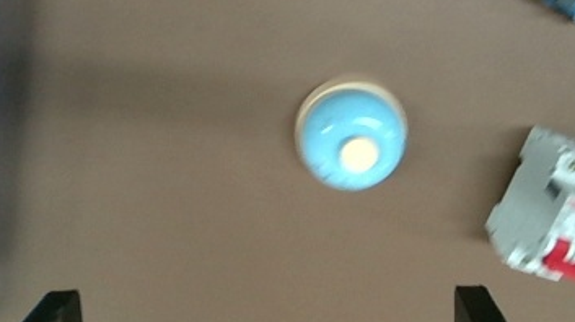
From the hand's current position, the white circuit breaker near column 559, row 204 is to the right.
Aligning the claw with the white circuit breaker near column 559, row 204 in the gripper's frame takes 146 mm right and 32 mm down.
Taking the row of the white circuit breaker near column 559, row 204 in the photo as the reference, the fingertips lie below it.
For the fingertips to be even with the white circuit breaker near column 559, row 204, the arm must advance 168 mm.
